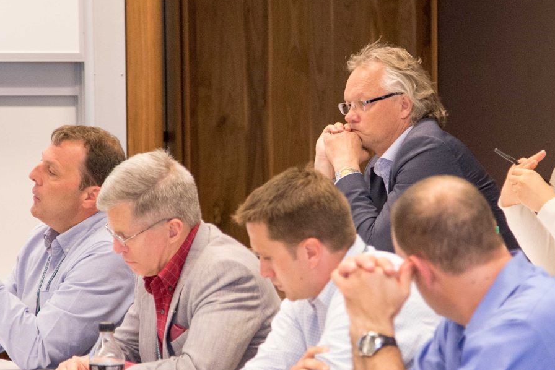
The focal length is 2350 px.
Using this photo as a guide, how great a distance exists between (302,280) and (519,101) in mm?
6335

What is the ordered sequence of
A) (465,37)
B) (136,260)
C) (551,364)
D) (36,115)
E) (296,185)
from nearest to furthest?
(551,364) < (296,185) < (136,260) < (36,115) < (465,37)

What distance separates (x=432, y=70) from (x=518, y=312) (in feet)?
25.5

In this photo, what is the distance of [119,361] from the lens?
4367mm

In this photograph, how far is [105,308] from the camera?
621cm

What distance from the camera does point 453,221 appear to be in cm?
341

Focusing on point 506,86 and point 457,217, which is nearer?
point 457,217

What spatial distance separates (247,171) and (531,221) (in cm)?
413

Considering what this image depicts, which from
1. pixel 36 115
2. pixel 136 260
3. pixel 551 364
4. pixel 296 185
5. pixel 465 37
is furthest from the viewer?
pixel 465 37

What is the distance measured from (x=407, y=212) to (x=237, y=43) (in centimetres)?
701

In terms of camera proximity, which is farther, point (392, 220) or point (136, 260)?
point (136, 260)

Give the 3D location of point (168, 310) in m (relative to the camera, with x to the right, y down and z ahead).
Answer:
(-0.25, 0.29, 5.35)

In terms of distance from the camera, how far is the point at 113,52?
907cm

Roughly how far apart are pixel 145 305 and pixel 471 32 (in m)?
5.64

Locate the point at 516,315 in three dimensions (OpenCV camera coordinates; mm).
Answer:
(329, 180, 3237)

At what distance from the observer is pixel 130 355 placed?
5.78 meters

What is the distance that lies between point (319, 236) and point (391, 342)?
0.72 metres

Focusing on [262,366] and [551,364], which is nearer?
[551,364]

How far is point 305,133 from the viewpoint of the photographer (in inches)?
416

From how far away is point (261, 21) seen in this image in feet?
34.4

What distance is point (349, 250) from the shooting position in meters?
4.36

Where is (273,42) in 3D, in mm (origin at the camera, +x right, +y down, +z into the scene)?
(-18, -635, 10495)

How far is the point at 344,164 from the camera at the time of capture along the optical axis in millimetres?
6920
